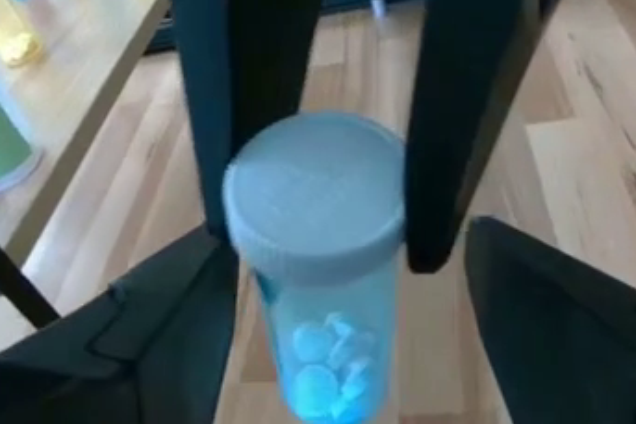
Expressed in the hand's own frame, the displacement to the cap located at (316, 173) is 0.9 centimetres left, 2.1 centimetres up and 1.7 centimetres back.
